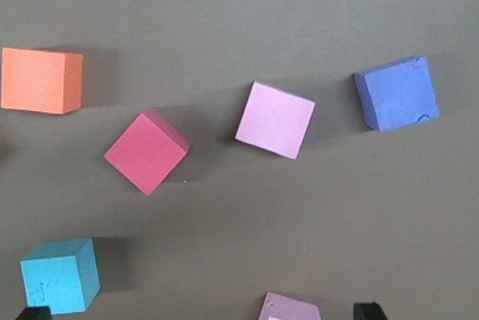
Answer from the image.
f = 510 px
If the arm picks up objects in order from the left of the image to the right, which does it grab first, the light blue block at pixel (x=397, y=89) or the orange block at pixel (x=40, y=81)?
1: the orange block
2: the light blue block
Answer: 1
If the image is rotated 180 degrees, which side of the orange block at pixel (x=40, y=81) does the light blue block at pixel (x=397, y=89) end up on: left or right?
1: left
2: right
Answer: 1
